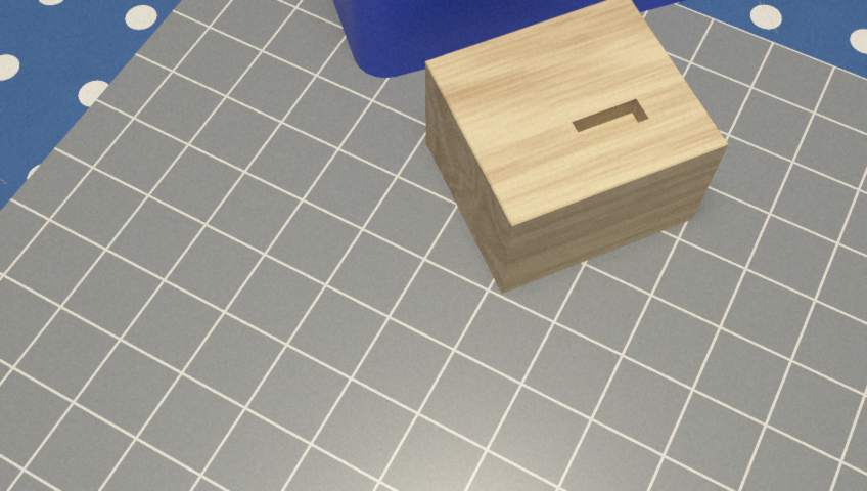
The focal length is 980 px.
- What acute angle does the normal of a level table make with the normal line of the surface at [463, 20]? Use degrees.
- 90°
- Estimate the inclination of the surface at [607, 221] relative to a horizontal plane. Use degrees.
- 90°
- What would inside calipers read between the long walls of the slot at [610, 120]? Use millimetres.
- 9 millimetres
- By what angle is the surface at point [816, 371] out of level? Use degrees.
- 0°
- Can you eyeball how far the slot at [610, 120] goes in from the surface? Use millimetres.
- 8 millimetres
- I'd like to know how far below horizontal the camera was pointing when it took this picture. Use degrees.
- 62°
